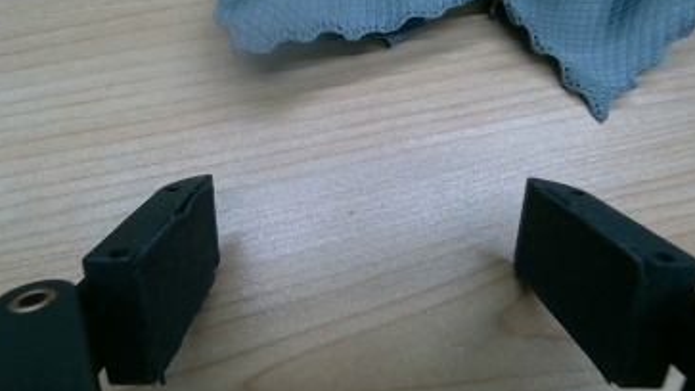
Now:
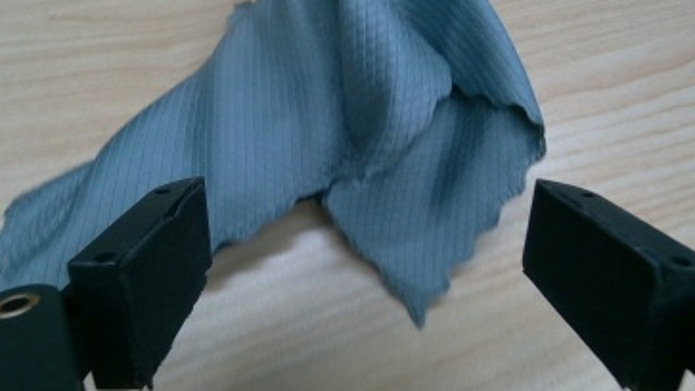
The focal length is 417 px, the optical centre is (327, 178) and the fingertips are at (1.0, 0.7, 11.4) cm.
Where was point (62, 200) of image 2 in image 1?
out of view
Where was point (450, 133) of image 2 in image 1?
out of view
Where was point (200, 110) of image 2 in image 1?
out of view
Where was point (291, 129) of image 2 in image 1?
out of view
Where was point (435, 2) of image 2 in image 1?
out of view
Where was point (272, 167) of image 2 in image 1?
out of view
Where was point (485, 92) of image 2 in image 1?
out of view
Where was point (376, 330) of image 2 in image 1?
[555, 120]
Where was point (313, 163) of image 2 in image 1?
out of view
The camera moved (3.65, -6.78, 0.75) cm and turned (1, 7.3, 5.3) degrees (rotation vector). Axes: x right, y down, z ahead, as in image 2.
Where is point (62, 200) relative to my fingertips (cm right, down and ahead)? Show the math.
Same point in image 1: out of view, so can't triangulate
Depth by eye ≈ 12.3 cm
Right of the camera = (x − centre x) × depth / focal length = (62 − 327) × 12.3 / 417 = -7.8 cm
Down from the camera = (y − centre y) × depth / focal length = (200 − 178) × 12.3 / 417 = 0.6 cm
Offset = (right, down, depth) − fingertips = (-7.8, 0.6, 12.3) − (1.0, 0.7, 11.4) = (-8.8, -0.1, 0.9) cm
Between the fingers? no
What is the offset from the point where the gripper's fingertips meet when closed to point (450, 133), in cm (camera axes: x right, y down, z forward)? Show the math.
Same point in image 1: out of view, so can't triangulate
Depth by eye ≈ 15.0 cm
Right of the camera = (x − centre x) × depth / focal length = (450 − 327) × 15.0 / 417 = 4.4 cm
Down from the camera = (y − centre y) × depth / focal length = (133 − 178) × 15.0 / 417 = -1.6 cm
Offset = (right, down, depth) − fingertips = (4.4, -1.6, 15.0) − (1.0, 0.7, 11.4) = (3.4, -2.3, 3.6) cm
Between the fingers? no
